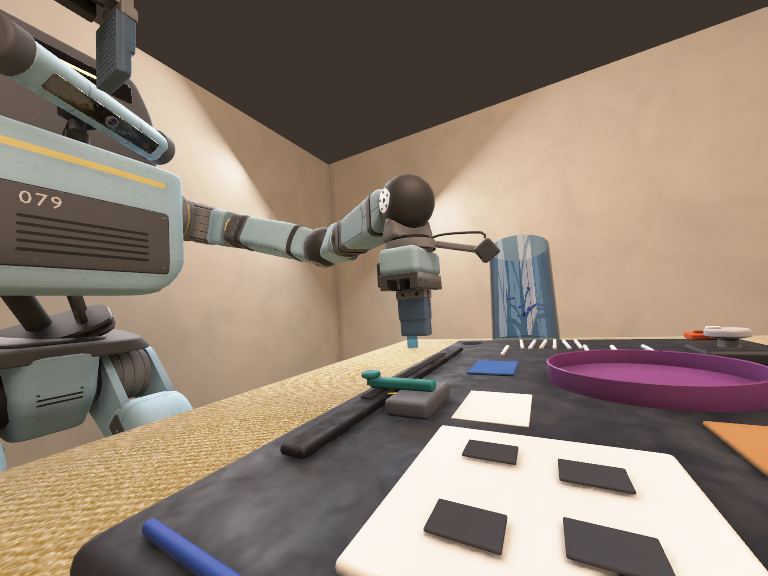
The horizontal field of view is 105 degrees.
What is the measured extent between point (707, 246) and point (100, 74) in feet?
8.985

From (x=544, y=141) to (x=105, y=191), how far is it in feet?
8.561

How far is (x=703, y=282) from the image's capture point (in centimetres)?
183.9

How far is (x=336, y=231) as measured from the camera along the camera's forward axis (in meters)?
0.611

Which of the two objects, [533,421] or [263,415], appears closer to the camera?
[533,421]

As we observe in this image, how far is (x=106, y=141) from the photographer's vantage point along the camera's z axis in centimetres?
79.7

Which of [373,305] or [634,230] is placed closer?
[634,230]

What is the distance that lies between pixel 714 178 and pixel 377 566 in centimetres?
276.0

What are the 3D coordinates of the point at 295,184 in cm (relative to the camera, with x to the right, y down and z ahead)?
(-82.5, -96.5, 277.4)

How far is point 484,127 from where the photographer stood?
2.481 meters

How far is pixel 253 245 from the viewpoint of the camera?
79.9cm

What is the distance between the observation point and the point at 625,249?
6.636 ft

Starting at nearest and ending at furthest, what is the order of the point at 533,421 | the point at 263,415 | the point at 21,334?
1. the point at 533,421
2. the point at 263,415
3. the point at 21,334

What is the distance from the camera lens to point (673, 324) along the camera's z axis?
1899 mm

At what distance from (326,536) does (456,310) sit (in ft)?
8.105

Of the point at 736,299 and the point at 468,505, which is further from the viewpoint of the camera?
the point at 736,299

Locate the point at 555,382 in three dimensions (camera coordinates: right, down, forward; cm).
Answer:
(25.1, 13.9, 43.6)

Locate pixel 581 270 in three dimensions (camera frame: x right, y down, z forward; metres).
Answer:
(1.420, -0.126, 2.138)

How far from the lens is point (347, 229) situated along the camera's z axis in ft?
1.806

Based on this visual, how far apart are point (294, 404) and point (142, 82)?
86.73 inches

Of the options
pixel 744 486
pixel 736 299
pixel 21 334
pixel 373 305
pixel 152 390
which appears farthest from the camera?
pixel 373 305

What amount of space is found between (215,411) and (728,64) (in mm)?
3153

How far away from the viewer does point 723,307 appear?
5.890ft
